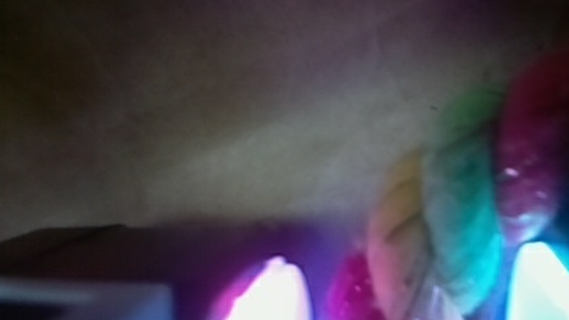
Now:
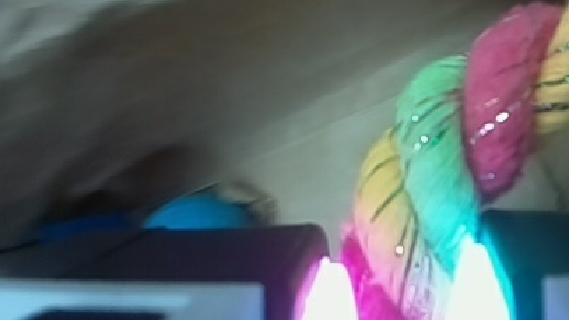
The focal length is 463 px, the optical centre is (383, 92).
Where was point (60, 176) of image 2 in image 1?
out of view
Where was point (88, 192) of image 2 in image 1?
out of view
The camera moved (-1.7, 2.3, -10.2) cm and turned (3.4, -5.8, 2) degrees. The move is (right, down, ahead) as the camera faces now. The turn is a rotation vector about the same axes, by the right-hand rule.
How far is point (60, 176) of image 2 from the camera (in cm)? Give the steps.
Same point in image 1: out of view, so can't triangulate
Depth by eye: about 15.7 cm
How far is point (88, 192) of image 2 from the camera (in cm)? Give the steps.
Same point in image 1: out of view, so can't triangulate
Depth by eye: about 17.5 cm
